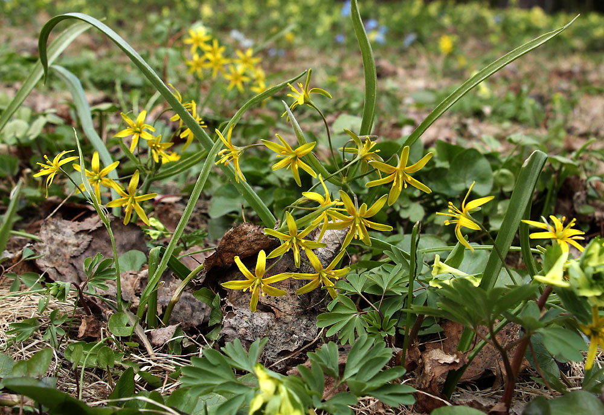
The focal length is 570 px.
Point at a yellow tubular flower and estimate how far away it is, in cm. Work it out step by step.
Pixel: (465, 216)
Edge pixels: (457, 239), (475, 182)
Apparent size = sqrt((475 - 457)**2 + (239 - 182)**2) = 60 px
Actual size ~ 2.3 cm
Depth = focal length * actual size / apparent size = 570 * 2.3 / 60 = 21.9 cm
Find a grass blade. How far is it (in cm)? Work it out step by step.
Pixel: (167, 96)
Edge pixels: (60, 14), (275, 219)
Apparent size = sqrt((275 - 60)**2 + (219 - 14)**2) = 297 px
Actual size ~ 13.8 cm
Depth = focal length * actual size / apparent size = 570 * 13.8 / 297 = 26.5 cm
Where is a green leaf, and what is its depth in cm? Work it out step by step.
Pixel: (478, 80)
Edge pixels: (398, 150), (574, 18)
Apparent size = sqrt((574 - 398)**2 + (150 - 18)**2) = 220 px
Actual size ~ 9.9 cm
Depth = focal length * actual size / apparent size = 570 * 9.9 / 220 = 25.6 cm
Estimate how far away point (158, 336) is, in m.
0.26
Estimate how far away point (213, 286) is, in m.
0.27
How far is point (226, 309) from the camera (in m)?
0.26
